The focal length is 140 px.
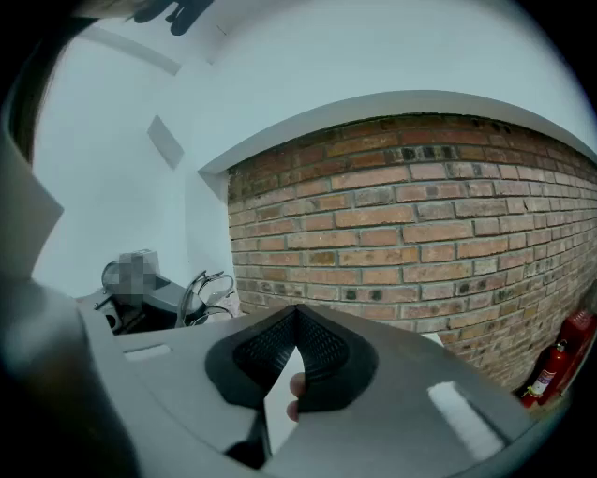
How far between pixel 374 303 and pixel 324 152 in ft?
1.696

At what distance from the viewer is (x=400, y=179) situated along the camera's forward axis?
342 mm

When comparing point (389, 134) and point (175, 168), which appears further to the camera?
point (175, 168)

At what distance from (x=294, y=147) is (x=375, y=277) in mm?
525

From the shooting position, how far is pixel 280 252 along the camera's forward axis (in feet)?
1.691

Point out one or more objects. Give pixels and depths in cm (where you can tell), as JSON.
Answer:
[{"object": "glasses", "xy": [206, 293]}, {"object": "brick wall", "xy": [421, 215], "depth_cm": 32.6}, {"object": "red fire extinguisher", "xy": [553, 360]}]

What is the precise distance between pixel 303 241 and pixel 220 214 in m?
0.420

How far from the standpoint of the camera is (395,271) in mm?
364

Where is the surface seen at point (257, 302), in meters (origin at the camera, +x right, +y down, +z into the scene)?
(-0.181, 0.278, 0.580)

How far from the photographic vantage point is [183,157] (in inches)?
18.04

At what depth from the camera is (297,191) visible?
47.6cm

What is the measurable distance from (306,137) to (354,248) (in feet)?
1.394

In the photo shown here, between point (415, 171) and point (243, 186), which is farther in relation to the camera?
point (243, 186)

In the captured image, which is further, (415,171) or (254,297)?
(254,297)

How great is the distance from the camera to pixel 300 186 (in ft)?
1.548

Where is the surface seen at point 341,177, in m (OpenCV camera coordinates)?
(0.135, -0.193, 0.413)

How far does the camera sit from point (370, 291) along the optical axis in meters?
0.393

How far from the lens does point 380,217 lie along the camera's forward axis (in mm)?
374
